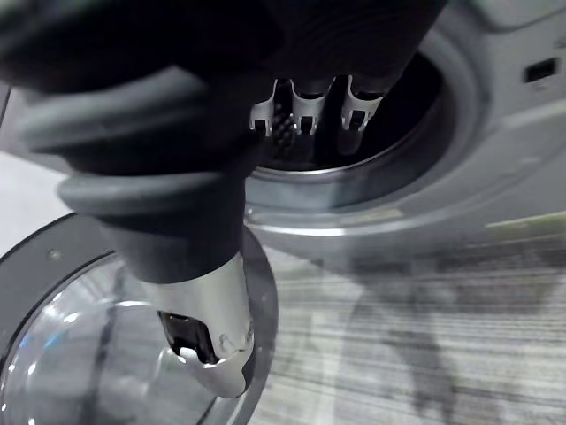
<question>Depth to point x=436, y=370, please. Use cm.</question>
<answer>Around 51.8 cm.</answer>
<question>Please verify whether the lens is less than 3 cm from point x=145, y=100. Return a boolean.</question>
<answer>False</answer>
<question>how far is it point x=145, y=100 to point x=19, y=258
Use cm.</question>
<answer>They're about 32.0 cm apart.</answer>
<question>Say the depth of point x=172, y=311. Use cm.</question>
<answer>About 8.3 cm from the camera.</answer>
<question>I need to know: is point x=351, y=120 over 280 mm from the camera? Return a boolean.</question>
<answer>False</answer>
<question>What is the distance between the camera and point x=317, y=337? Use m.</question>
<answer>0.695 m.</answer>
